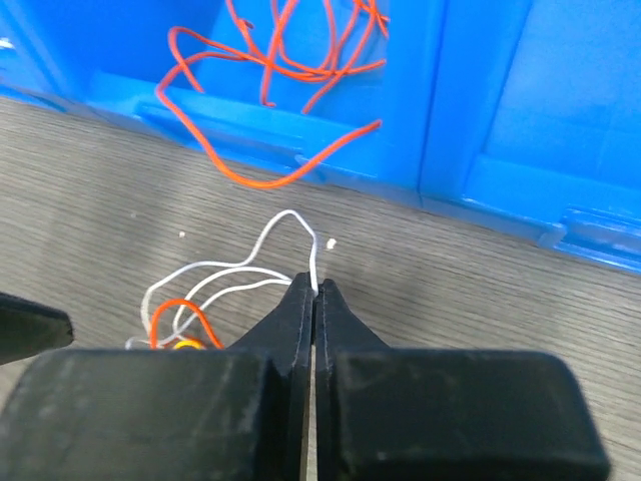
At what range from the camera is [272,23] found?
0.656ft

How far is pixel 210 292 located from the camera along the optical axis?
192 millimetres

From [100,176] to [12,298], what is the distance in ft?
0.295

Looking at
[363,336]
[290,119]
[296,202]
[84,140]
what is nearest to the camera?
[363,336]

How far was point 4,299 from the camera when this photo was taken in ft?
0.501

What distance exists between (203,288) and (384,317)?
3.52 inches

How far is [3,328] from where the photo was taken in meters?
0.153

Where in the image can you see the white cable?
[287,213]

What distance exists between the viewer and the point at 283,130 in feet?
0.428

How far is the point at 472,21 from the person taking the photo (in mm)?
76

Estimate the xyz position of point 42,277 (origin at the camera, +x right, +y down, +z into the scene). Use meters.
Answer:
(-0.162, 0.021, 0.226)

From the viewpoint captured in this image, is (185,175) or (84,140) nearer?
(185,175)

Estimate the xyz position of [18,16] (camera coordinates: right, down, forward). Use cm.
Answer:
(-10.5, -7.7, 13.5)

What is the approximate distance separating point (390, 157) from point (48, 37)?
131 mm

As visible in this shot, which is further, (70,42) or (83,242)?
(83,242)

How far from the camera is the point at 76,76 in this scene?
0.152m

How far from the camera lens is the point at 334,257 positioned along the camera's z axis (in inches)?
6.94
